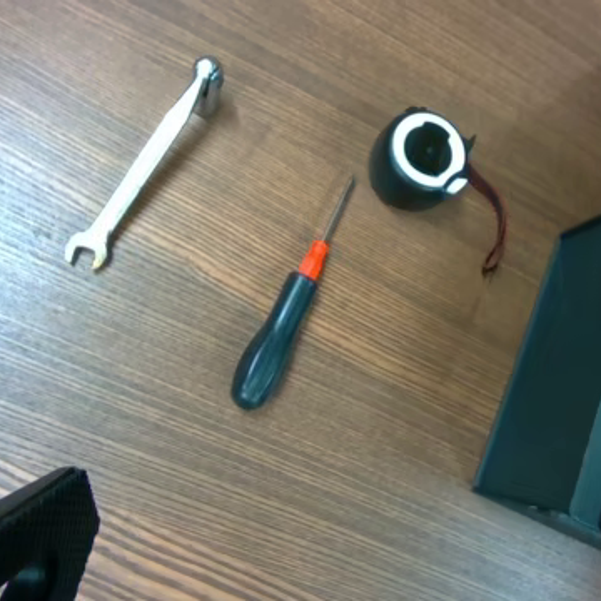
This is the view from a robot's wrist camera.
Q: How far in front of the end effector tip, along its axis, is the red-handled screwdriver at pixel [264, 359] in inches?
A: 6.5
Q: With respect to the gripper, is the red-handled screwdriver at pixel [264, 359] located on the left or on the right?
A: left
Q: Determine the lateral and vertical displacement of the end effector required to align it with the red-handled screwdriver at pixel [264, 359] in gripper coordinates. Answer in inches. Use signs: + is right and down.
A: (-1.8, 3.0)
